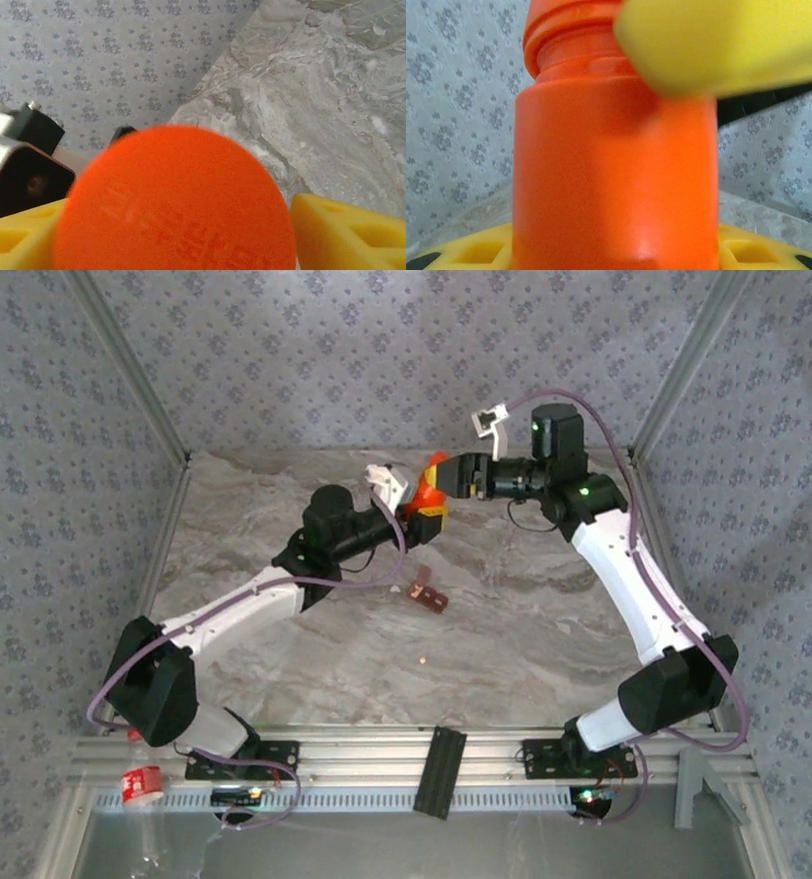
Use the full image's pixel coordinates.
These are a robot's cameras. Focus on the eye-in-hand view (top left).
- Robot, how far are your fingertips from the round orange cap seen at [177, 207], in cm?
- 3.4 cm.
